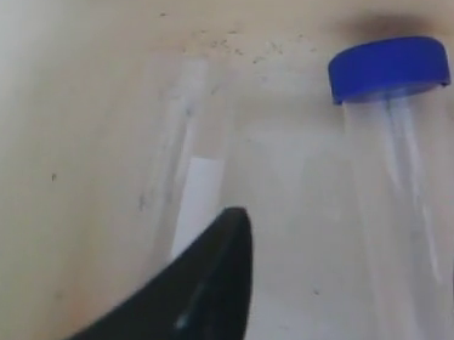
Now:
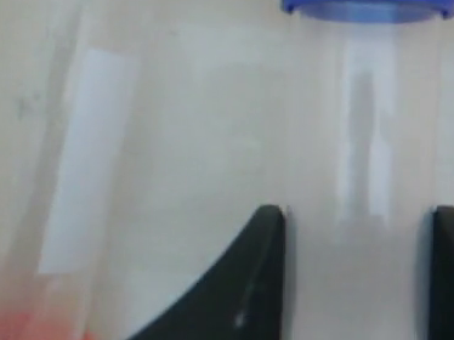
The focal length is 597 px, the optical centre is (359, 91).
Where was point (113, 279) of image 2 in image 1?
hidden
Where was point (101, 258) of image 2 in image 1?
hidden
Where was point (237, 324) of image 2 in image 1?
on the gripper
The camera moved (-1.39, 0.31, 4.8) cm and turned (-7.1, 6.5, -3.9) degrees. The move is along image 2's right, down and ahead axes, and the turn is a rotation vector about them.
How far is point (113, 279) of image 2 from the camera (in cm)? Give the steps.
Match in image 1: hidden, so can't triangulate
Estimated depth ≈ 15.1 cm
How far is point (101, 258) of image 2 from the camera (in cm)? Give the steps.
Match in image 1: hidden, so can't triangulate
Estimated depth ≈ 15.0 cm
